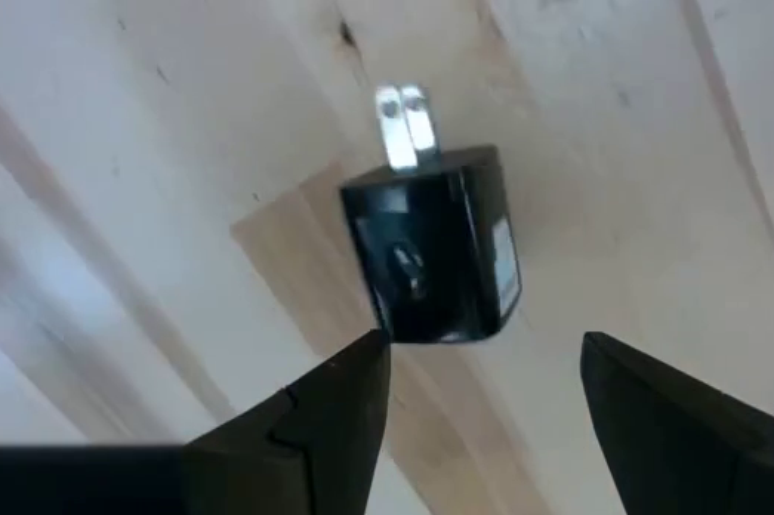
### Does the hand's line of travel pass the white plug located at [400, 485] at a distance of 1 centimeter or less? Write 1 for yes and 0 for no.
There isn't a white plug in this view.

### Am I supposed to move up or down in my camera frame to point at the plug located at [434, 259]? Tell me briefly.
That's a move up.

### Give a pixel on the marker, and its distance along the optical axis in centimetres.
I can't spot any marker.

